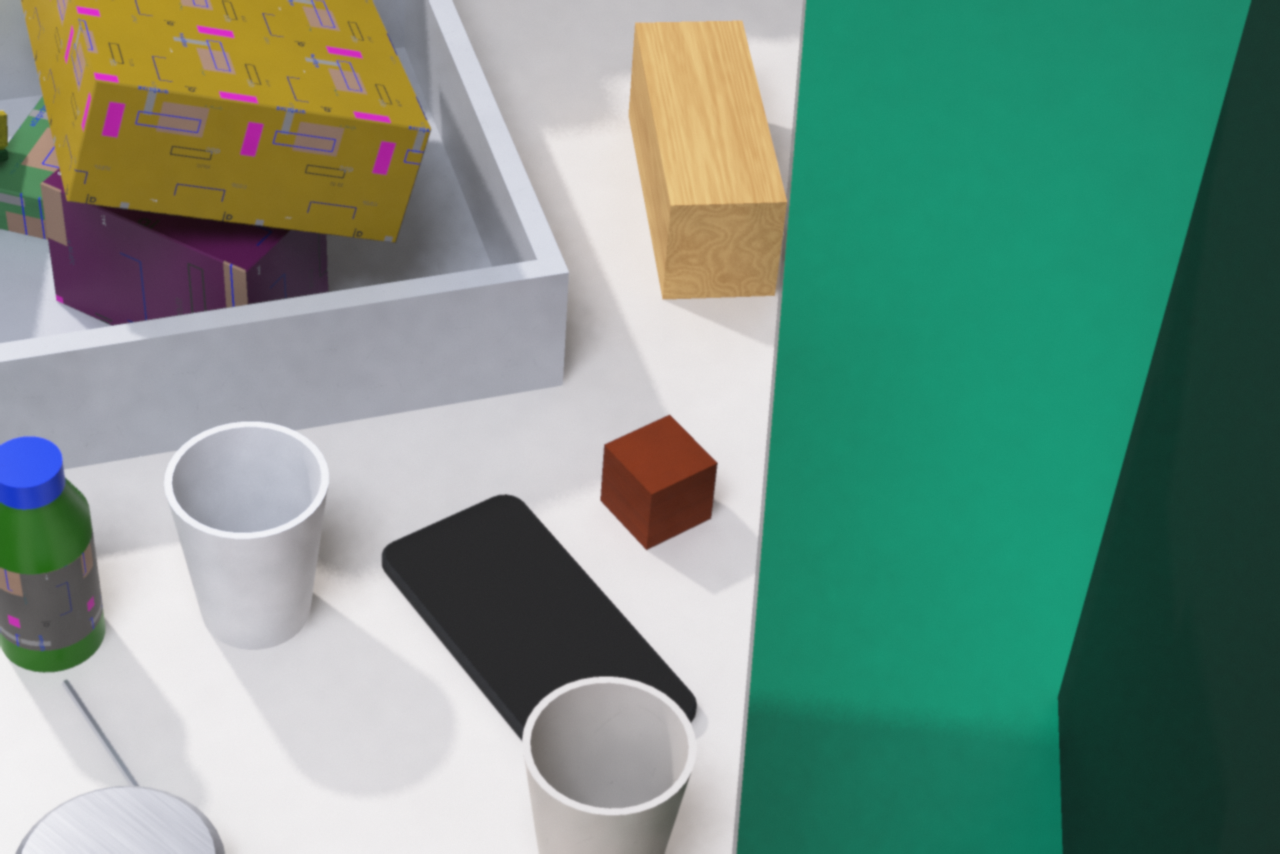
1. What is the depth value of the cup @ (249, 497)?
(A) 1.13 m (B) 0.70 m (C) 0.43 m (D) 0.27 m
A
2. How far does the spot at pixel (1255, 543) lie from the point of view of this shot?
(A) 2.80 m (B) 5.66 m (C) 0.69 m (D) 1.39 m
D
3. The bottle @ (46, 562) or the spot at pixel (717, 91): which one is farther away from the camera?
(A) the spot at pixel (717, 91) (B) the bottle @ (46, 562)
A
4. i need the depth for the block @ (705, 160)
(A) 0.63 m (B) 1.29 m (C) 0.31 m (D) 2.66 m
B
